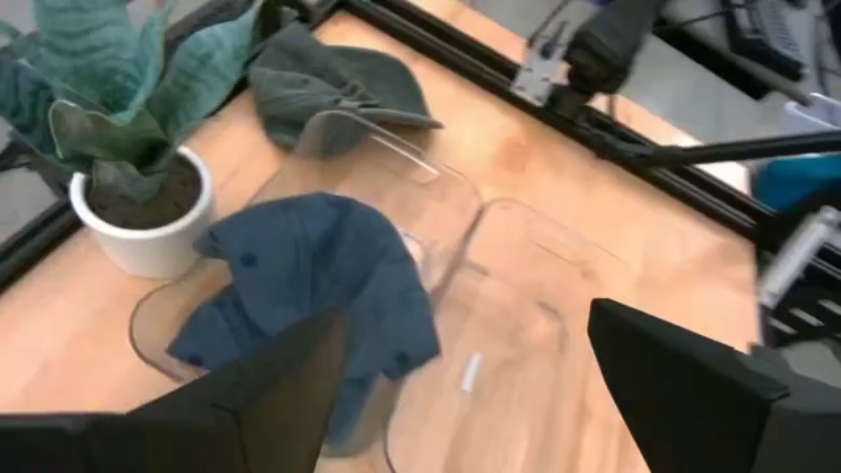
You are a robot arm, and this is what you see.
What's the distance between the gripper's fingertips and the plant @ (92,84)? 28.9 centimeters
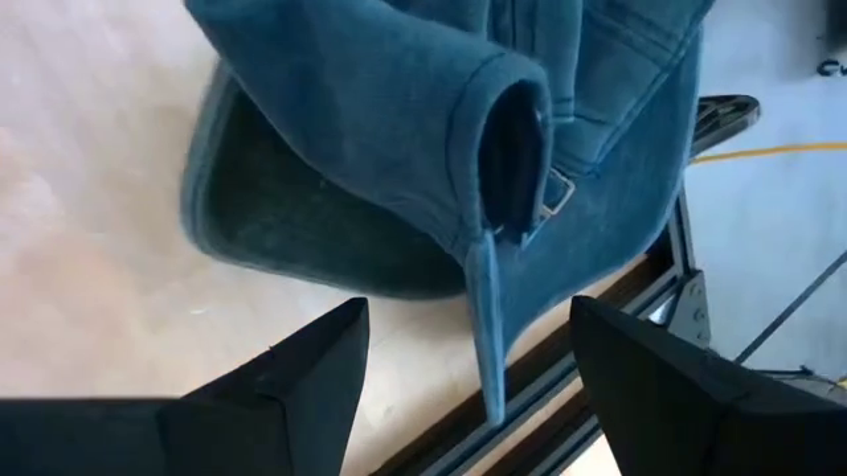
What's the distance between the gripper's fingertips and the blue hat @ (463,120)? 5.5 centimeters
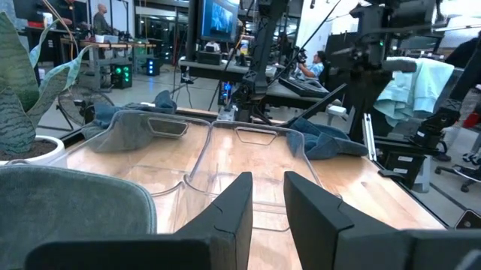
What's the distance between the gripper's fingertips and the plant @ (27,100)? 34.1 centimeters
